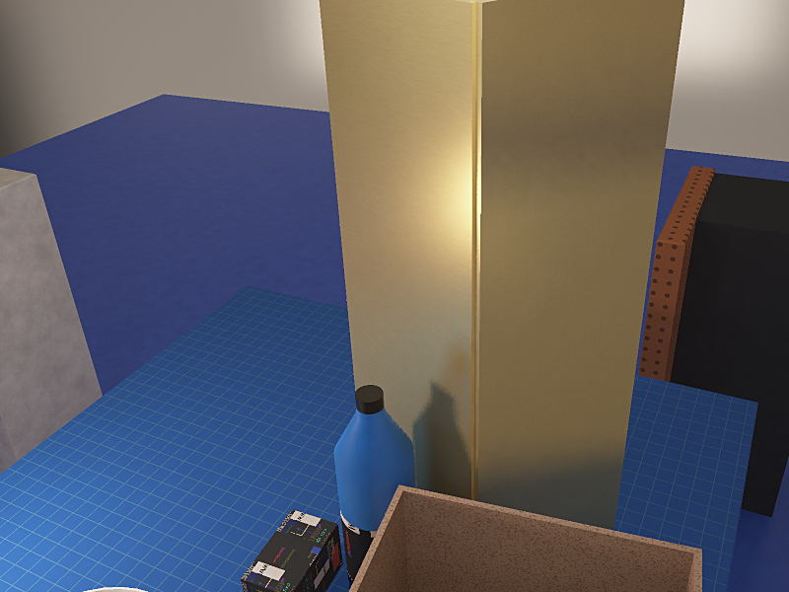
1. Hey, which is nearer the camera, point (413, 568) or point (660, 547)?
point (660, 547)
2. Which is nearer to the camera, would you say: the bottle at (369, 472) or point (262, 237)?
the bottle at (369, 472)
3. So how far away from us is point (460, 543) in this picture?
32.0 inches
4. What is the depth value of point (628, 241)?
31.2 inches
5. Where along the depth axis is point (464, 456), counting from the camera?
31.8 inches
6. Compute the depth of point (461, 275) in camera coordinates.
27.6 inches
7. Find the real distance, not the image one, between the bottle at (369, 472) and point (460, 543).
4.8 inches
